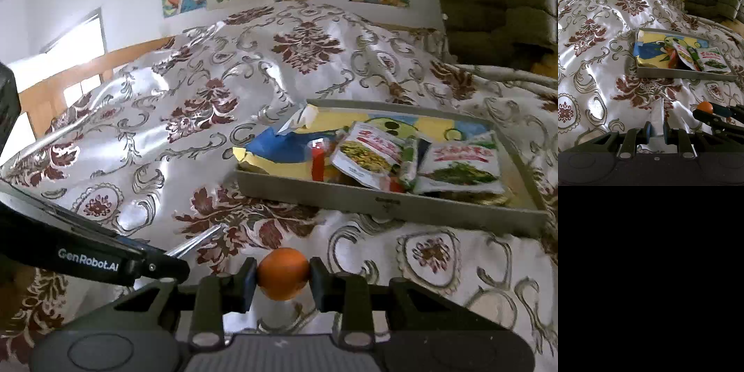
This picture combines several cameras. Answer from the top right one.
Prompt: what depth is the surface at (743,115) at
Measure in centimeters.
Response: 13.4 centimeters

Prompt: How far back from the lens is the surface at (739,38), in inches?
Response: 14.3 inches

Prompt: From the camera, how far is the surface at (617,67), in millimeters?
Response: 259 millimeters

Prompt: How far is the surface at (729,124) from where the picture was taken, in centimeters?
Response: 10.9 centimeters

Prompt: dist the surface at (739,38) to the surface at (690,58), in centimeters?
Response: 39.8 centimeters

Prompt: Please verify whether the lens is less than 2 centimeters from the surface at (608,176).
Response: no

